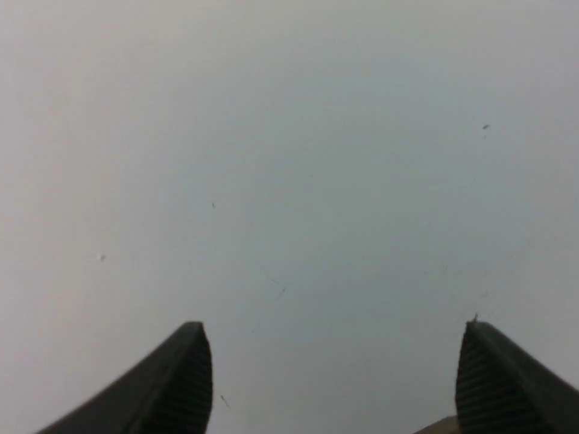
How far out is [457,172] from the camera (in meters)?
0.34

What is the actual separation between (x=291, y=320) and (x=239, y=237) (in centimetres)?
7.7

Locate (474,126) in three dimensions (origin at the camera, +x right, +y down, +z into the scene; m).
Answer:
(0.113, -0.055, 0.327)

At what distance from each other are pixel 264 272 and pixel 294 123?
9.0cm

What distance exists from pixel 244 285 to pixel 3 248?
4.77 inches

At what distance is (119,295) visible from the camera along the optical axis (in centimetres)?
28.0

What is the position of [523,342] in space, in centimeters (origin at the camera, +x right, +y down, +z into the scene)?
(21.1, 11.4, 47.9)

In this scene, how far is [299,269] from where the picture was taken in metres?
0.32

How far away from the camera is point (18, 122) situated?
0.728 ft

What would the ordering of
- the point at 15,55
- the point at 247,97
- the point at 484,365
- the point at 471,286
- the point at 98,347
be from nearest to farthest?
1. the point at 484,365
2. the point at 15,55
3. the point at 247,97
4. the point at 98,347
5. the point at 471,286

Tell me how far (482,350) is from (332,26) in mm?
193

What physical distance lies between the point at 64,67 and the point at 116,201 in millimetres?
63

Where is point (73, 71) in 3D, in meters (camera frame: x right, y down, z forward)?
(-0.084, -0.057, 0.221)

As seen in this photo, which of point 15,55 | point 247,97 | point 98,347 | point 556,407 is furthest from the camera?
point 98,347

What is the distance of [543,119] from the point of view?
13.84 inches

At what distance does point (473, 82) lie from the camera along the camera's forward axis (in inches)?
12.19

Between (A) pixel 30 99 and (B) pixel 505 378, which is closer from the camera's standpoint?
(B) pixel 505 378

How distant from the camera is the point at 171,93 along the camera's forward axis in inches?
9.45

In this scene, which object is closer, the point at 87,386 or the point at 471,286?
the point at 87,386

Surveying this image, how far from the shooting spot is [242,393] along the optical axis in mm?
357

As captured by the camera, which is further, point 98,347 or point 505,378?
point 98,347

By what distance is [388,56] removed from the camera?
277 millimetres

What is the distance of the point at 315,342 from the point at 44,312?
16.8cm
